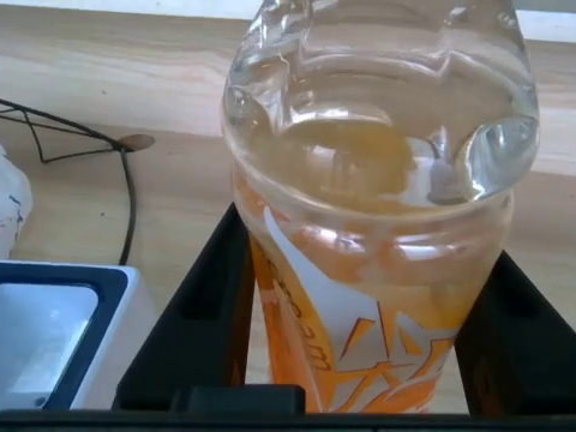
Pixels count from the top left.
Query: What's the range from the camera to the scanner at pixel (18, 336) (inches)?
Result: 8
Query: which one is more distant the surface at (113, 299) or the surface at (148, 141)
Result: surface at (148, 141)
Query: In this picture, how far from the camera is the surface at (166, 349) (inches)?
Result: 3
Query: How far does the surface at (556, 19) lie from the point of view of this shot (inches)?
Result: 10
Query: Depth reading at the surface at (487, 330) (inches)?
Result: 3
Query: How far is the surface at (191, 71) from me, looking through this camera (inches)?
Result: 18
Query: Depth of the surface at (41, 339) from the viewer (inches)?
Result: 8
